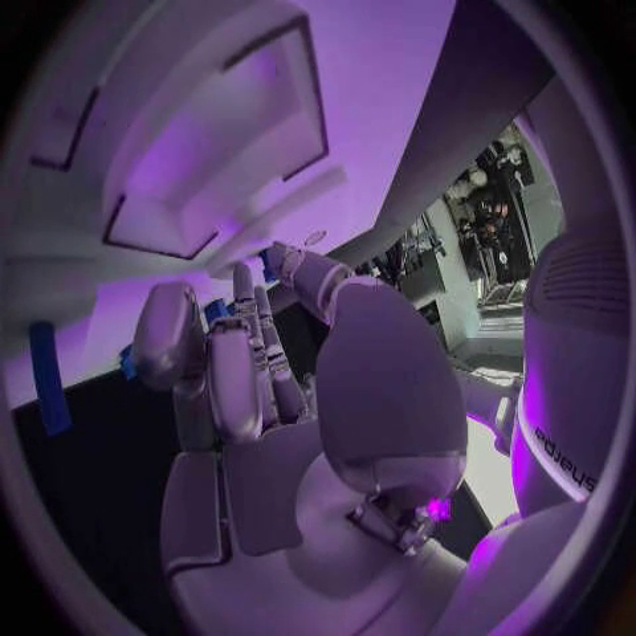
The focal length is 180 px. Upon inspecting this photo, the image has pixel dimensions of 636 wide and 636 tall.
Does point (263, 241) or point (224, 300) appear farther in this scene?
point (224, 300)

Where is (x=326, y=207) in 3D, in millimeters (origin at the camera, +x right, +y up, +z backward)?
(10, 68, -128)

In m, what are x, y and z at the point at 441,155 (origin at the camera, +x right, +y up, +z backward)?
(0.125, 0.127, -0.119)

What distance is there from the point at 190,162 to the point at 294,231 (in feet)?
0.343

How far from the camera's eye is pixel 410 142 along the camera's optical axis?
0.091 meters

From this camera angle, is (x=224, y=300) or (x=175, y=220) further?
(x=224, y=300)

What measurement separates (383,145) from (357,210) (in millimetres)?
77

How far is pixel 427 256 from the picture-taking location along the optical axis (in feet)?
4.606

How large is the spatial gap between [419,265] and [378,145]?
1.678 m

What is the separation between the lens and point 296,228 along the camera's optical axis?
0.131 m

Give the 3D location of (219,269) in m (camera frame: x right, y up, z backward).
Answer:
(-0.071, 0.029, -0.123)

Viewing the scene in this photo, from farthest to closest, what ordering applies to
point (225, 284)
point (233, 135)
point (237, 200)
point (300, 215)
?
1. point (225, 284)
2. point (300, 215)
3. point (237, 200)
4. point (233, 135)

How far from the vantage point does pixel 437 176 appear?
6.52 inches

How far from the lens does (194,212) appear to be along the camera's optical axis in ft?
0.158

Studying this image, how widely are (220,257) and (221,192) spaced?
73 mm

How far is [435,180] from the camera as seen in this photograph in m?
0.176

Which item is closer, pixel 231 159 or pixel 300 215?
pixel 231 159

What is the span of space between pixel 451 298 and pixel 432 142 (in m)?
3.533

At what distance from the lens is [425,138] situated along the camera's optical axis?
0.295ft

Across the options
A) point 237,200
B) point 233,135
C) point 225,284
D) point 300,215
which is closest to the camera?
point 233,135

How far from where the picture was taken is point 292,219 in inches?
4.56

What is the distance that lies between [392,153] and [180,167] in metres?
0.125

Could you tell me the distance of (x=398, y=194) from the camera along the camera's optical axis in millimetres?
175
